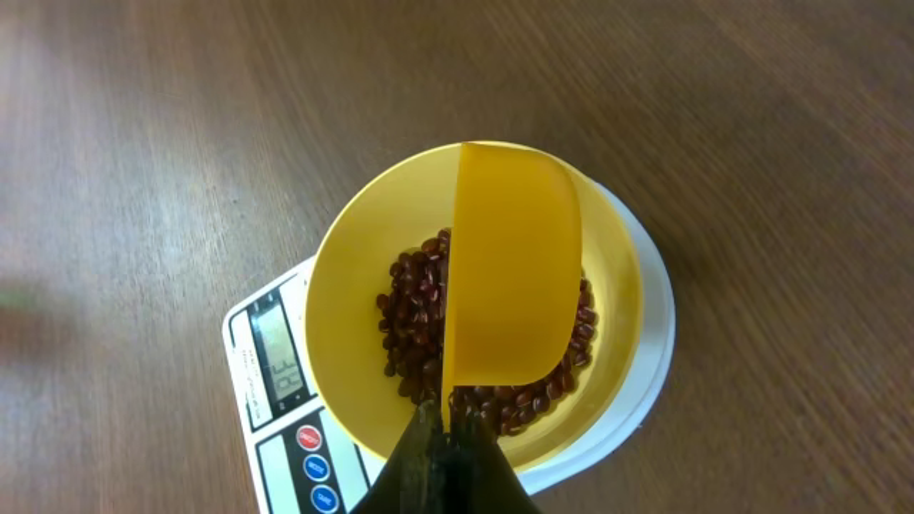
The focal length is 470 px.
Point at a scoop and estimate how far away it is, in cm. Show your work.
Location: (516, 236)
Edge pixels: (507, 384), (522, 149)
Size in pixels = √((522 - 507)² + (384 - 149)²) = 235 px
Real size ≈ 5.7 cm
Depth = focal length × real size / size in pixels = 470 × 5.7 / 235 = 11.4 cm
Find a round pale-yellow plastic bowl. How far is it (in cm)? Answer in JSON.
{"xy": [397, 212], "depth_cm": 19.9}
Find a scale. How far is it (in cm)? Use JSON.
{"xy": [316, 473], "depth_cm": 21.6}
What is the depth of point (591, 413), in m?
0.141
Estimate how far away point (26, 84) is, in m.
0.451
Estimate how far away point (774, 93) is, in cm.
24.8
